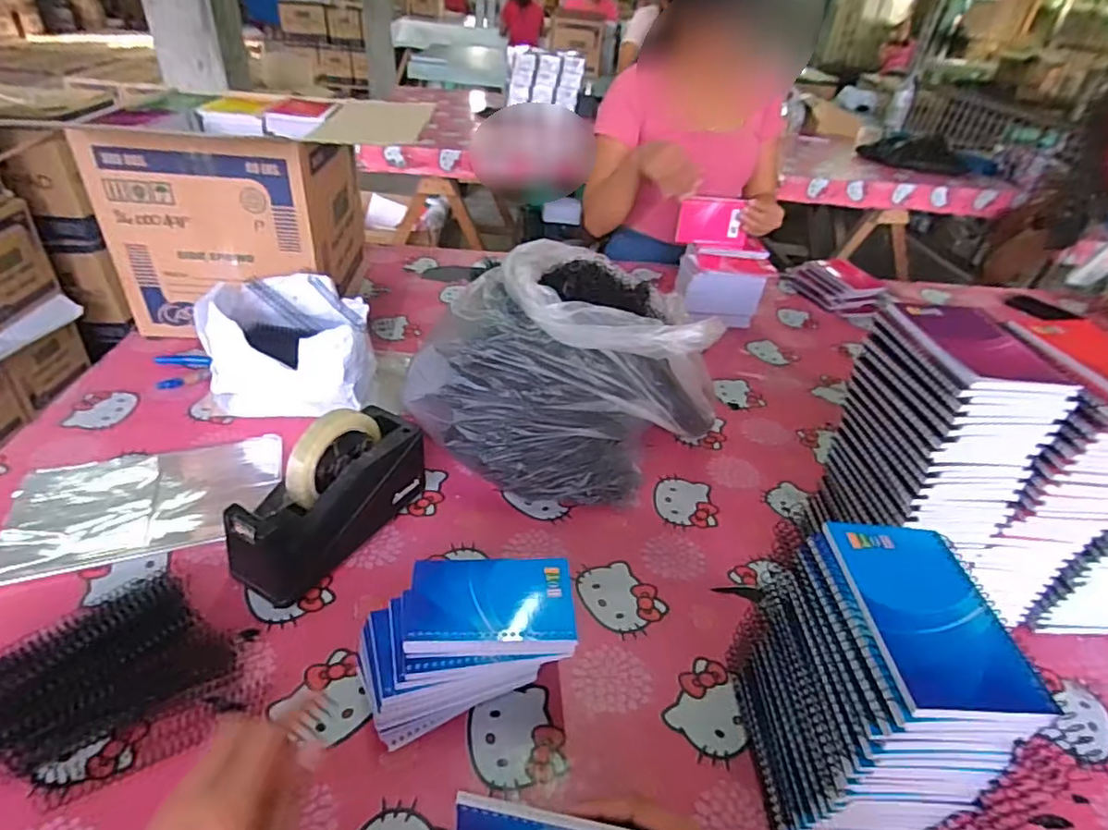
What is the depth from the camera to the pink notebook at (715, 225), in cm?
111.2
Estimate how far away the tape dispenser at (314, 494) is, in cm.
59.1
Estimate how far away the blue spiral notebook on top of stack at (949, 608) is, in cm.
36.2
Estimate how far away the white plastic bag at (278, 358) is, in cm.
79.5
